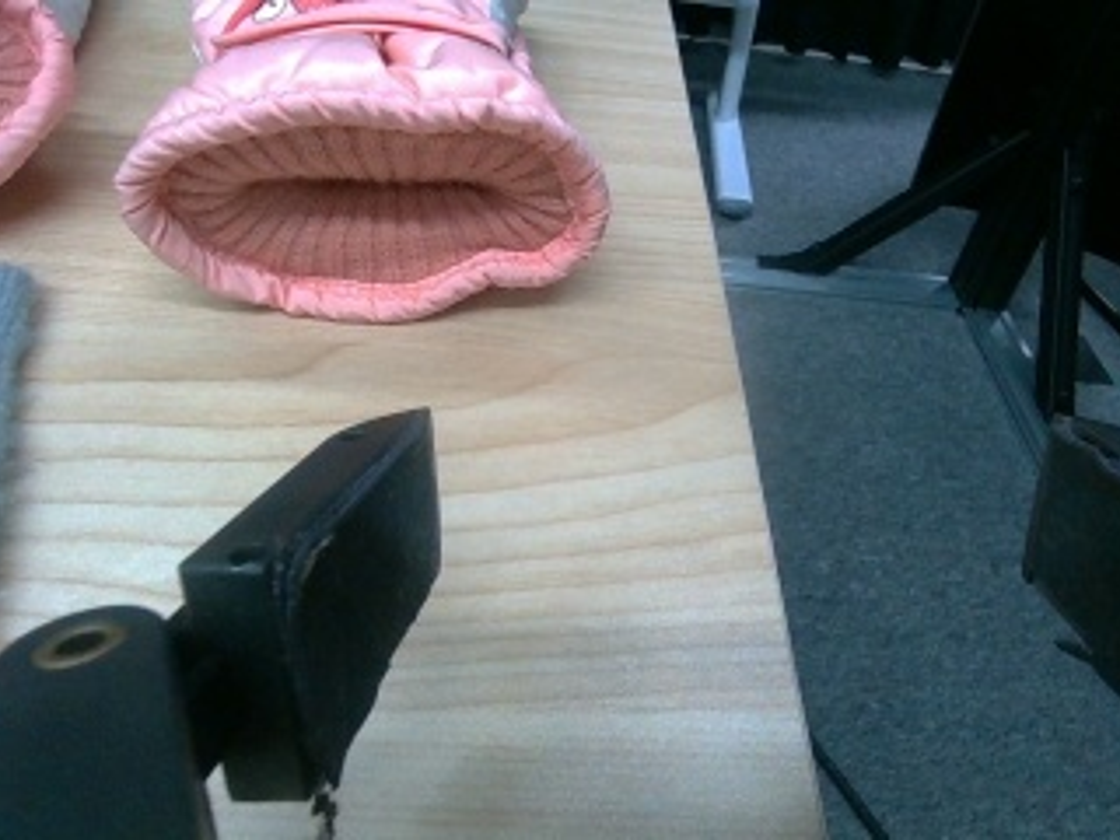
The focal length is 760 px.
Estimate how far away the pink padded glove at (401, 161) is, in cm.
14.7
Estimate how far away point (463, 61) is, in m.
0.161
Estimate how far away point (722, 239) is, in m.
1.337
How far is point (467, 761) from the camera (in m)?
0.115
